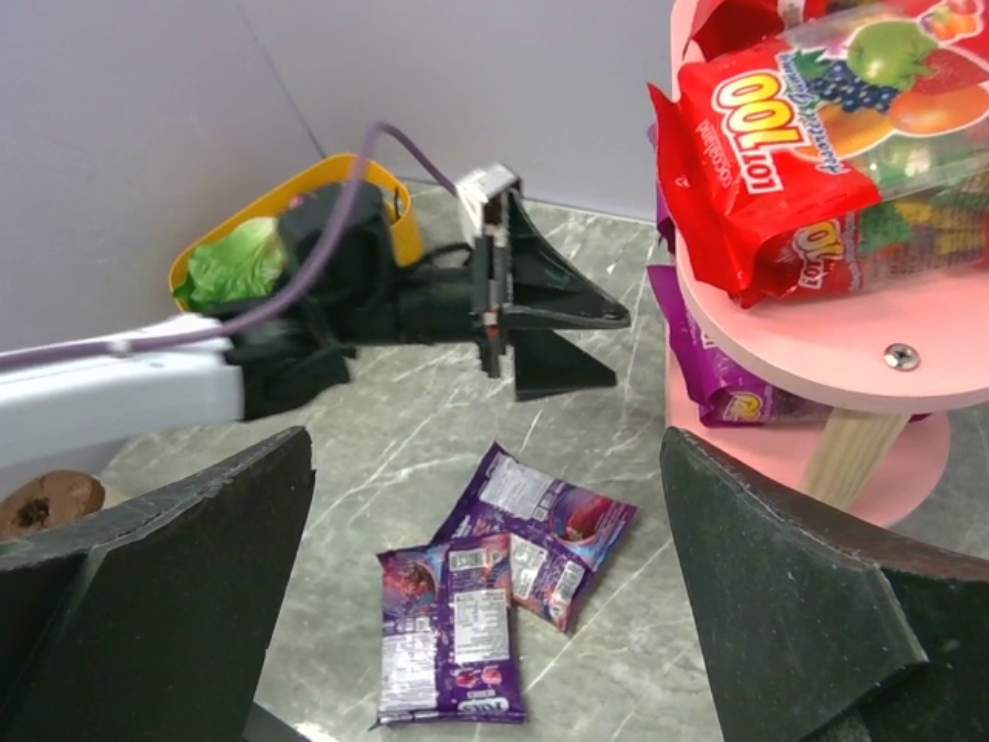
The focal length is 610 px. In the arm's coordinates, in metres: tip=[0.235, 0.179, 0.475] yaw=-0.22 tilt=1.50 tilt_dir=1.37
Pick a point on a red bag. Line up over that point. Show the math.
Red bag: at (822, 153)
Where the gripper would land: (623, 701)
Error right in the picture: about 0.130 m
Error up in the picture: about 0.153 m
Picture right, in the arm's axes = (cos(yaw), sin(yaw)) = (cos(-0.22), sin(-0.22)) = (0.976, -0.218)
Picture up, in the arm's axes = (-sin(yaw), cos(yaw)) = (0.218, 0.976)
Move = error right * picture right + error up * picture up = 0.130 * (0.976, -0.218) + 0.153 * (0.218, 0.976) = (0.160, 0.121) m
New position = tip + move = (0.235, 0.179) + (0.160, 0.121) = (0.395, 0.300) m
Distance to move = sqrt(0.160^2 + 0.121^2) = 0.201 m
Lined up before the move (within 0.02 m)? 0.201 >= 0.02, so no
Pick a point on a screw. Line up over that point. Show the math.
Screw: at (901, 356)
Where the gripper would land: (623, 701)
Error right in the picture: about 0.150 m
Error up in the picture: about 0.081 m
Picture right, in the arm's axes = (cos(yaw), sin(yaw)) = (cos(-0.22), sin(-0.22)) = (0.976, -0.218)
Picture up, in the arm's axes = (-sin(yaw), cos(yaw)) = (0.218, 0.976)
Move = error right * picture right + error up * picture up = 0.150 * (0.976, -0.218) + 0.081 * (0.218, 0.976) = (0.164, 0.046) m
New position = tip + move = (0.235, 0.179) + (0.164, 0.046) = (0.399, 0.225) m
Distance to move = sqrt(0.164^2 + 0.046^2) = 0.170 m
Lined up before the move (within 0.02 m)? 0.170 >= 0.02, so no
